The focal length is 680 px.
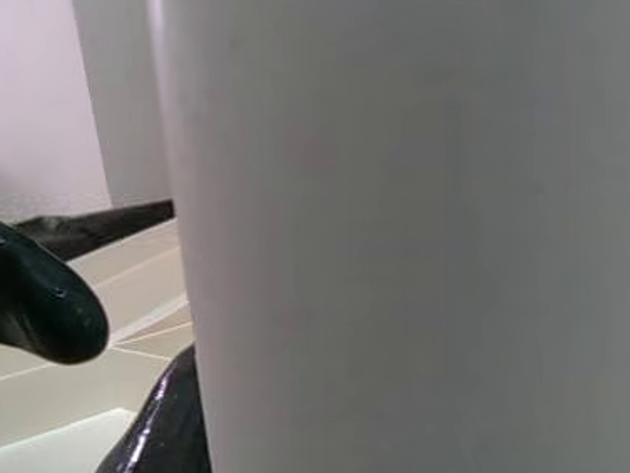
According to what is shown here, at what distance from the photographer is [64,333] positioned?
0.528ft

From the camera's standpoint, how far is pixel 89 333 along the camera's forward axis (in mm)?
163

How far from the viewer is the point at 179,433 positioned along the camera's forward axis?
0.208ft

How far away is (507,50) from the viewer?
0.045 m

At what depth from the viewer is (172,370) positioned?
72 millimetres

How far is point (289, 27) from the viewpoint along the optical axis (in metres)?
0.047

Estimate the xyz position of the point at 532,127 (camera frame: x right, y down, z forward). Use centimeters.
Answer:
(1.5, -0.8, 4.7)

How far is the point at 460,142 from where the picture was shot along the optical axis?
4.7cm

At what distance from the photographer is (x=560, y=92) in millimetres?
47

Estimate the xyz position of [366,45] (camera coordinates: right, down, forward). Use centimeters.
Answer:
(0.4, -1.3, 4.6)

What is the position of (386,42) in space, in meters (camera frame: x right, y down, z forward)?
(0.005, -0.013, 0.046)

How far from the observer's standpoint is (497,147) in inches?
1.86
